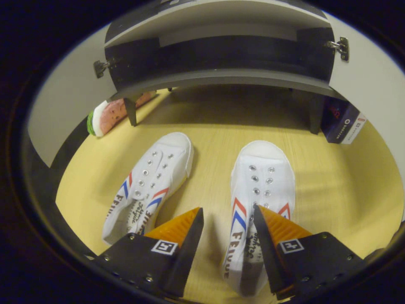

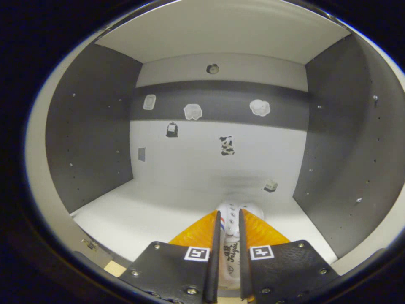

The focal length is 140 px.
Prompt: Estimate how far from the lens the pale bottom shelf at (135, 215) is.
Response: The pale bottom shelf at (135, 215) sits about 227 millimeters away.

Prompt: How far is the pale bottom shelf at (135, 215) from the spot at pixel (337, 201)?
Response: About 369 millimeters, straight-line.

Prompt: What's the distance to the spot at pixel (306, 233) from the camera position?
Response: Estimated at 148 millimeters.

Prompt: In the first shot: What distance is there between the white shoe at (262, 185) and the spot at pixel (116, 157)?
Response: Close to 256 millimeters.

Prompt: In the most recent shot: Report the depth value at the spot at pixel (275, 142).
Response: That's 269 millimeters.

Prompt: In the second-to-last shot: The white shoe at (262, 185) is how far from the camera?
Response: Depth: 127 millimeters.

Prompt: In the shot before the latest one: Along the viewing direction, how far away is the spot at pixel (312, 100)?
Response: About 159 millimeters.

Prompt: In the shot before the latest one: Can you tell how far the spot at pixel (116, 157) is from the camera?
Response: The spot at pixel (116, 157) sits about 231 millimeters away.

